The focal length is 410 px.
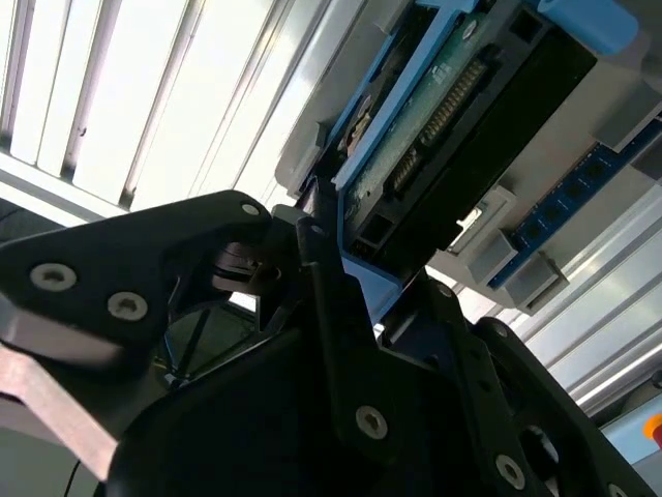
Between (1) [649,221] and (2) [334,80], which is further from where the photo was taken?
(1) [649,221]

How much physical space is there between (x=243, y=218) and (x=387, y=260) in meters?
0.043

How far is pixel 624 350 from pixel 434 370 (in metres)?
0.337

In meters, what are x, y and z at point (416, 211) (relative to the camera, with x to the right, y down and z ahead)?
(0.024, -0.009, 0.112)

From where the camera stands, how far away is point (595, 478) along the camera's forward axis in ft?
0.264

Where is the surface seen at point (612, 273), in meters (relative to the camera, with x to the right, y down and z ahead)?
(0.209, 0.020, 0.299)

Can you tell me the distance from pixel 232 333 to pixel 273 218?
1.382 metres

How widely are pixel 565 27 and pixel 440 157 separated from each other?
0.038 m

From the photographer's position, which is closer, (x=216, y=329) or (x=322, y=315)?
(x=322, y=315)

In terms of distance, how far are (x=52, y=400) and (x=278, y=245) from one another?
0.060 meters

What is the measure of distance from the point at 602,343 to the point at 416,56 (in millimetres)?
318

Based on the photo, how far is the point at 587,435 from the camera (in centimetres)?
9.1

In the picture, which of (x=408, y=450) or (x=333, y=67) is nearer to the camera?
(x=408, y=450)

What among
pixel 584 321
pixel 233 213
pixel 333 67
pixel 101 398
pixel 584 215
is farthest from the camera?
pixel 584 321

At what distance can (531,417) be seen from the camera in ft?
0.327

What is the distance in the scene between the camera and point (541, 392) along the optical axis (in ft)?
0.333

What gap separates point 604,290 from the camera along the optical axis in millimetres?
307

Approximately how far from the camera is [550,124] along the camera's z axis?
0.767 ft

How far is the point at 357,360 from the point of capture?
7.5cm

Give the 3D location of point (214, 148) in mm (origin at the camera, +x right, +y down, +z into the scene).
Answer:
(-73, -62, 261)

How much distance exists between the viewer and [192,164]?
26.7cm

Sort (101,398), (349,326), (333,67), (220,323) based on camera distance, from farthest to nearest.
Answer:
(220,323), (333,67), (349,326), (101,398)

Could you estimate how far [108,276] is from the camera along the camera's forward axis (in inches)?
2.78
